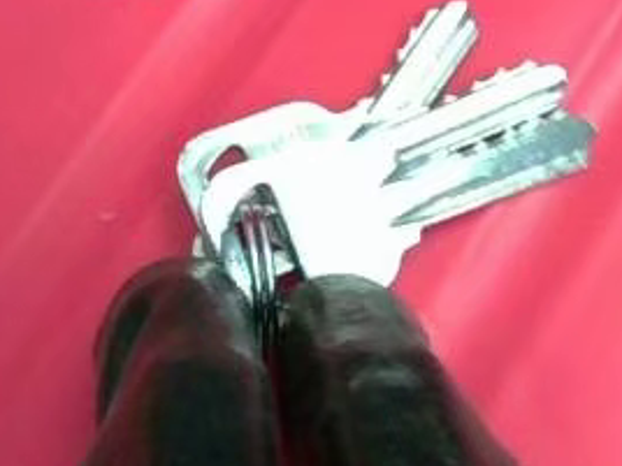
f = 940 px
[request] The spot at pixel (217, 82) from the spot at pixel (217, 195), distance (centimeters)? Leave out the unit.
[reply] 2
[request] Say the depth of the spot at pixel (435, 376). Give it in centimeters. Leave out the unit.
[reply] 7
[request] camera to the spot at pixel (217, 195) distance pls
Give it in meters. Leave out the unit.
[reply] 0.11
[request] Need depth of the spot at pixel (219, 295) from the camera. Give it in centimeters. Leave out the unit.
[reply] 9
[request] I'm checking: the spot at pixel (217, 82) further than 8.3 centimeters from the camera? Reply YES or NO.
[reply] YES
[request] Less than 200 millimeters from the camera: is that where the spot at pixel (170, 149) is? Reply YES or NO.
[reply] YES
